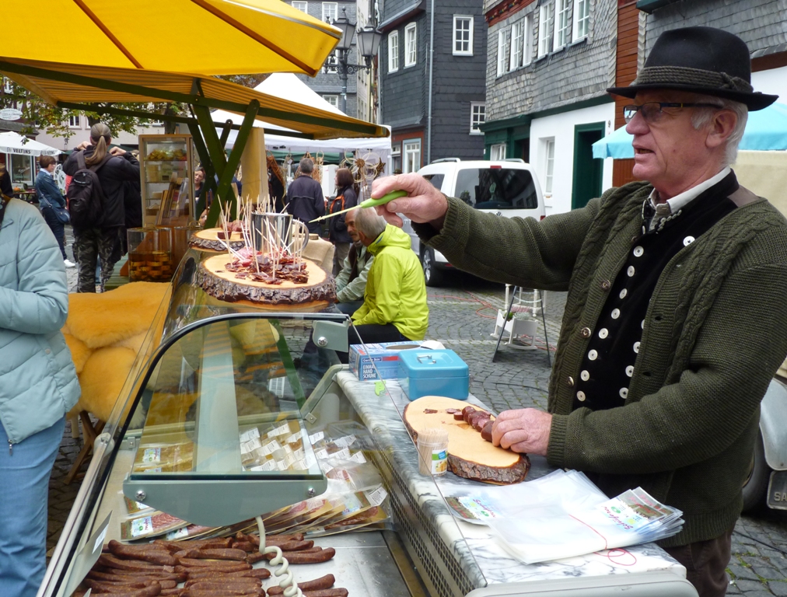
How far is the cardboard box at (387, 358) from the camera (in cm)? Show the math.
Endpoints: (348, 351), (418, 347)
Real size ≈ 27.2 cm
Apparent size = √((418 − 348)² + (351 − 347)²) = 70 px
Focal length ≈ 700 px
Depth = focal length × real size / apparent size = 700 × 27.2 / 70 = 272.0 cm
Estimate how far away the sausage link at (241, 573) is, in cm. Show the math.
Endpoints: (186, 573), (270, 573)
Real size ≈ 22.2 cm
Apparent size = 270 − 186 = 84 px
Depth = focal length × real size / apparent size = 700 × 22.2 / 84 = 185.0 cm
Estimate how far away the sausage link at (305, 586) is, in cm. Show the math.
Endpoints: (268, 594), (335, 579)
Real size ≈ 18.0 cm
Apparent size = √((335 − 268)² + (594 − 579)²) = 69 px
Depth = focal length × real size / apparent size = 700 × 18.0 / 69 = 182.6 cm
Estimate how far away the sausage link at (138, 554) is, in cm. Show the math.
Endpoints: (107, 546), (176, 558)
Real size ≈ 18.9 cm
Apparent size = √((176 − 107)² + (558 − 546)²) = 70 px
Depth = focal length × real size / apparent size = 700 × 18.9 / 70 = 189.0 cm
